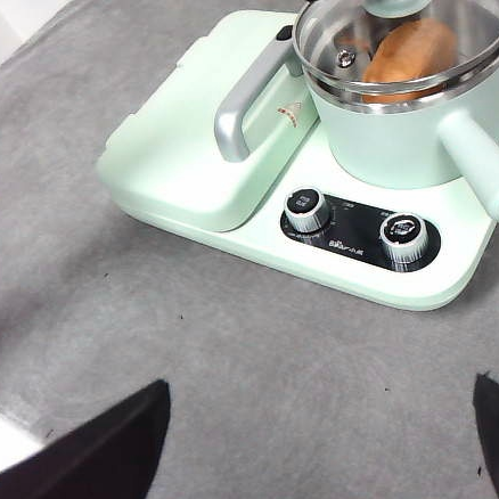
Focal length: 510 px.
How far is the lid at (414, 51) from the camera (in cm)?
36.1
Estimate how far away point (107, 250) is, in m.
0.54
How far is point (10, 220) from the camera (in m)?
0.61
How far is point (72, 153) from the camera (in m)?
0.65
